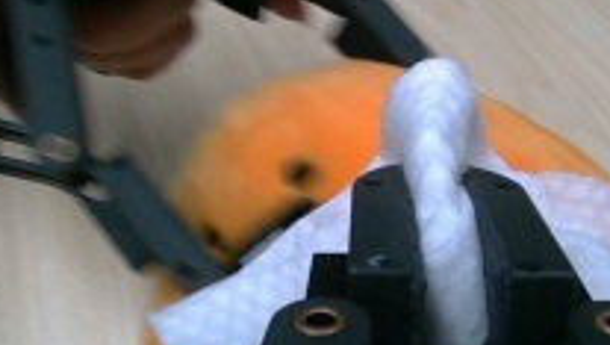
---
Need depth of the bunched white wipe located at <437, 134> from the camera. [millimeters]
96
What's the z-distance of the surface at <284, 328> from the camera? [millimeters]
66
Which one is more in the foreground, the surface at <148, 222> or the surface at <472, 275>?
surface at <472, 275>
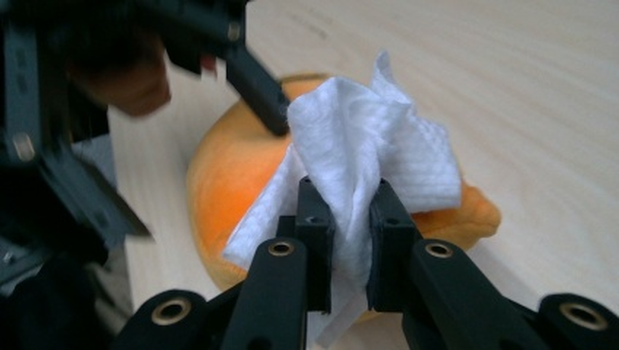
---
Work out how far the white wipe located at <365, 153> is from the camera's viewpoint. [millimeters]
93
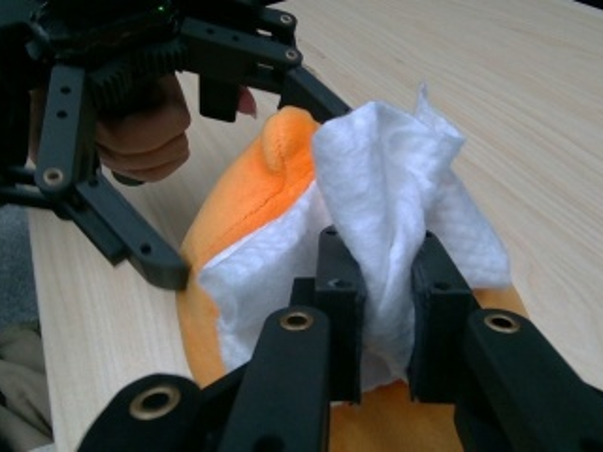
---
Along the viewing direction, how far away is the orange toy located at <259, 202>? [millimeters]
113
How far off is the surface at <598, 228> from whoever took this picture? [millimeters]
234
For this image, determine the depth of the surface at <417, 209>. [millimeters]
90
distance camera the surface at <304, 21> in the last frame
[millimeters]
493
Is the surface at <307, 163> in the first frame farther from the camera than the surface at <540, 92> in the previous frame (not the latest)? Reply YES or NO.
NO
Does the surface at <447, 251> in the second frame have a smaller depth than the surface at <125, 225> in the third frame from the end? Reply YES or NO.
YES
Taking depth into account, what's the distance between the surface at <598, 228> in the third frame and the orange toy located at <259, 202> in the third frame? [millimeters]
227
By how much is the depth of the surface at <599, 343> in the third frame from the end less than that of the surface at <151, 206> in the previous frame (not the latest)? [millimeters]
194
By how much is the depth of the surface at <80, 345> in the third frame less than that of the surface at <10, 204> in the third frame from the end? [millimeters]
35
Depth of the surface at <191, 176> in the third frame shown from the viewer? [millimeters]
313
